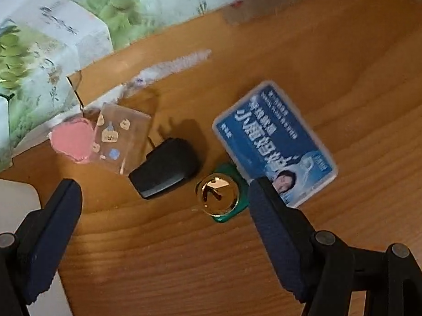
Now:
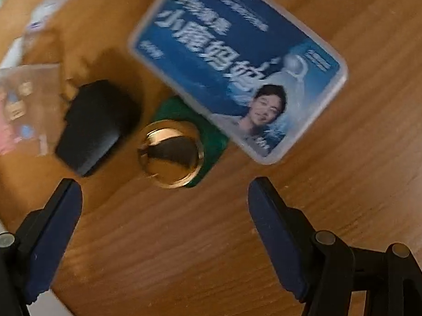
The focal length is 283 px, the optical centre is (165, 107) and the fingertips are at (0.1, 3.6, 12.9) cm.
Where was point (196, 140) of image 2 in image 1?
[236, 192]
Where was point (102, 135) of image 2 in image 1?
[170, 174]
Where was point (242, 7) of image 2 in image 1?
[285, 122]
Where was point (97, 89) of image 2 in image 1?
[176, 143]
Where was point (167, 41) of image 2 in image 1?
[237, 129]
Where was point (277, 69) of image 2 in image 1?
[295, 162]
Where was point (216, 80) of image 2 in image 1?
[259, 160]
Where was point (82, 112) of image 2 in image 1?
[161, 155]
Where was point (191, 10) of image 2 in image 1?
[256, 114]
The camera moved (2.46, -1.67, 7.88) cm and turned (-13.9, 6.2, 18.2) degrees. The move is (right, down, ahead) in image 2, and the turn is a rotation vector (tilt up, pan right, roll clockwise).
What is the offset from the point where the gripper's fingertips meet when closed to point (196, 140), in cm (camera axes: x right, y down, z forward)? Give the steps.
Match in image 1: (236, 192)
Lens distortion: too large to triangulate
Depth by eye ≈ 11.6 cm
Right of the camera = (x − centre x) × depth / focal length = (196 − 165) × 11.6 / 283 = 1.3 cm
Down from the camera = (y − centre y) × depth / focal length = (140 − 107) × 11.6 / 283 = 1.4 cm
Offset = (right, down, depth) − fingertips = (1.3, 1.4, 11.6) − (0.1, 3.6, 12.9) = (1.2, -2.2, -1.3) cm
Is that point where the fingertips would close? no
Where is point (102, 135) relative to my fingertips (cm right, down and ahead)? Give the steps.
Match in image 1: (170, 174)
Lens distortion: too large to triangulate
Depth by eye ≈ 15.7 cm
Right of the camera = (x − centre x) × depth / focal length = (102 − 165) × 15.7 / 283 = -3.5 cm
Down from the camera = (y − centre y) × depth / focal length = (135 − 107) × 15.7 / 283 = 1.6 cm
Offset = (right, down, depth) − fingertips = (-3.5, 1.6, 15.7) − (0.1, 3.6, 12.9) = (-3.6, -2.0, 2.8) cm
Is that point where the fingertips would close? no
